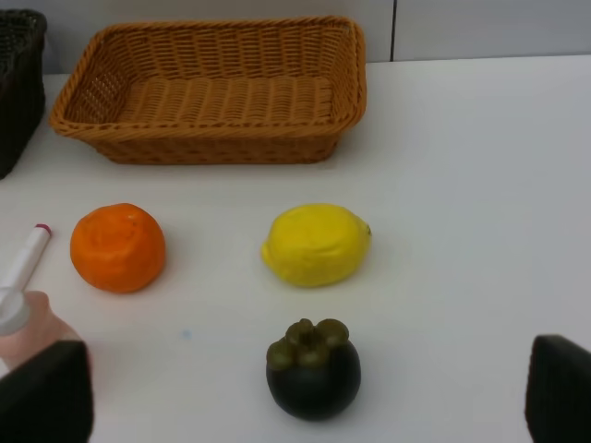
From where the picture was taken, the mangosteen is about 36 cm away.
The mangosteen measures 6 cm across.
